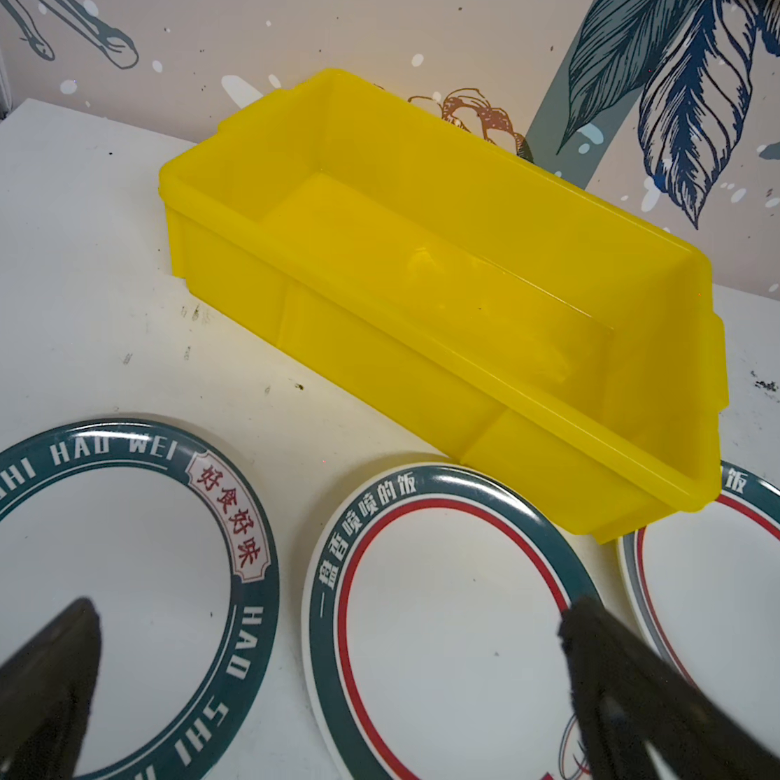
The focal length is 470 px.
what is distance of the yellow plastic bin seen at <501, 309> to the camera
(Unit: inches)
17.1 inches
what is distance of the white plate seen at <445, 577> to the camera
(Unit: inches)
11.2 inches
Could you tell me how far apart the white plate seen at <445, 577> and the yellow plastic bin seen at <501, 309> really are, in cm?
23.9 centimeters
